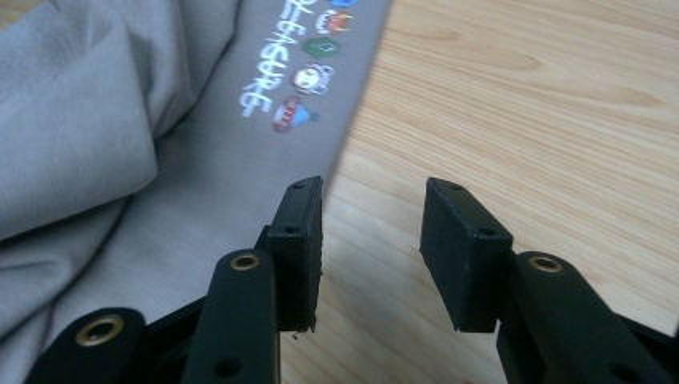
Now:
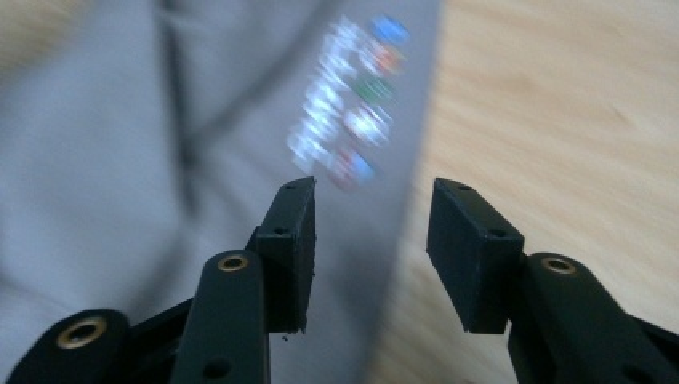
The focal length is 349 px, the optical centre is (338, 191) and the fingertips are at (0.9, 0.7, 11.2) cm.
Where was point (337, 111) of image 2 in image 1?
[286, 66]
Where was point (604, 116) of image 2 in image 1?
[520, 62]
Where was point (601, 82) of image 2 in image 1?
[520, 33]
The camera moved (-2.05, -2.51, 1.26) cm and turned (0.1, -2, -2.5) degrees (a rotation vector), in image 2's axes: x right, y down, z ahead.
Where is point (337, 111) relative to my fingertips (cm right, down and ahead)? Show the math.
In image 1: (286, 66)
Lens distortion: small
Without the rotation = (286, 66) rotated by (-0.1, 2, 2.5) degrees = (304, 65)
Shift in y = 65 − 111 = -46 px
Pixels from centre = 65 − 191 = -126 px
Depth = (focal length × move down − pixels from centre × move ahead) / shift = (349 × (-2.51) − (-126) × 1.26) / (-46) = (-875.99 − (-158.76)) / (-46) = -717.23 / (-46) = 15.6 cm
Right of the camera = (x − centre x) × depth / focal length = (337 − 338) × 15.6 / 349 = 0.0 cm
Down from the camera = (y − centre y) × depth / focal length = (111 − 191) × 15.6 / 349 = -3.6 cm
Offset = (right, down, depth) − fingertips = (0.0, -3.6, 15.6) − (0.9, 0.7, 11.2) = (-0.9, -4.3, 4.4) cm
If I closed now, would that point be between the fingertips? no
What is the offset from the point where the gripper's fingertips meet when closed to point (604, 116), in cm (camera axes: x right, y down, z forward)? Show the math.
In image 1: (520, 62)
Lens distortion: small
Without the rotation = (520, 62) rotated by (-0.1, 2, 2.5) degrees = (541, 69)
Shift in x = 541 − 604 = -63 px
Pixels from centre = 541 − 338 = 203 px
Depth = (focal length × move right − pixels from centre × move ahead) / shift = (349 × (-2.05) − 203 × 1.26) / (-63) = (-715.45 − 255.78) / (-63) = -971.23 / (-63) = 15.4 cm
Right of the camera = (x − centre x) × depth / focal length = (604 − 338) × 15.4 / 349 = 11.7 cm
Down from the camera = (y − centre y) × depth / focal length = (116 − 191) × 15.4 / 349 = -3.3 cm
Offset = (right, down, depth) − fingertips = (11.7, -3.3, 15.4) − (0.9, 0.7, 11.2) = (10.8, -4.0, 4.2) cm
If I closed now, would that point be between the fingertips? no
